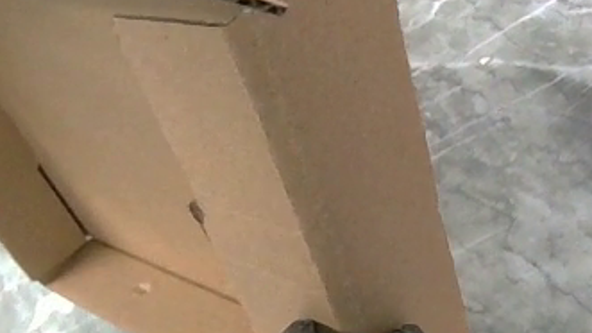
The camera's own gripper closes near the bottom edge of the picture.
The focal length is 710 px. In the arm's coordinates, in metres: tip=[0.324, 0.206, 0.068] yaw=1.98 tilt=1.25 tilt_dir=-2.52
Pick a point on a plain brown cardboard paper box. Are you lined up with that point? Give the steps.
Plain brown cardboard paper box: at (172, 111)
Going straight down, the gripper lands at: (367, 330)
Offset right in the image ≈ -0.009 m
Offset up in the image ≈ 0.031 m
Image right, in the arm's axes = (cos(yaw), sin(yaw)) = (cos(1.98), sin(1.98)) = (-0.398, 0.917)
Image up, in the arm's axes = (-sin(yaw), cos(yaw)) = (-0.917, -0.398)
Move = offset right × image right + offset up × image up = -0.009 × (-0.398, 0.917) + 0.031 × (-0.917, -0.398) = (-0.025, -0.021) m
Target = tip + move = (0.324, 0.206) + (-0.025, -0.021) = (0.299, 0.185) m
Length of the move = √((-0.025)² + (-0.021)²) = 0.033 m
Lined up (within 0.02 m)? 0.033 ≥ 0.02, so no
